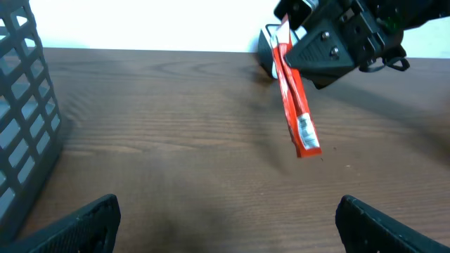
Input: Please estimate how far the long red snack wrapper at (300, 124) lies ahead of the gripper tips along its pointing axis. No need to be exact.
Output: About 14 centimeters, forward only.
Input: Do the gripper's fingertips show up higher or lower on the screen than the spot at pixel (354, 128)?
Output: The gripper's fingertips are lower in the frame.
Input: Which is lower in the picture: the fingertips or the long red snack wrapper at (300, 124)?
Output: The fingertips are lower in the picture.
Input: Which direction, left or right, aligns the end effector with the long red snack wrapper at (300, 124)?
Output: Going by the photo, right.
